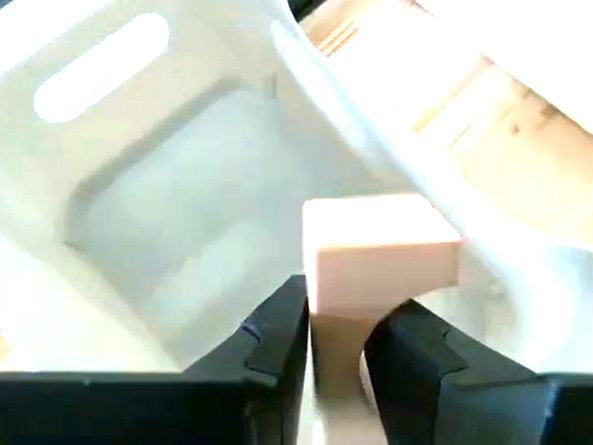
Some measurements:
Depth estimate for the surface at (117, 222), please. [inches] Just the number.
7.7
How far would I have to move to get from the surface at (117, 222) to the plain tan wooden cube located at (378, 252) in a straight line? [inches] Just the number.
6.2
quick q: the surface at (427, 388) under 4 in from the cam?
Yep
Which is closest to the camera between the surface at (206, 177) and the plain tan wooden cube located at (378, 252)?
plain tan wooden cube located at (378, 252)
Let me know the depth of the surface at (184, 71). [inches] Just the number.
7.2
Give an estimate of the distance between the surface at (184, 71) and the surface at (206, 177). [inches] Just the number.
2.0
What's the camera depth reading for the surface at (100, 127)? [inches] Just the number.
6.8
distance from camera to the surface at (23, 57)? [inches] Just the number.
5.1
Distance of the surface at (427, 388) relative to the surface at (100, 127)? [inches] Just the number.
6.6
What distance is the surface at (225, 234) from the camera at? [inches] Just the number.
7.7
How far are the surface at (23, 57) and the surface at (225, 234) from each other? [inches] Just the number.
4.0
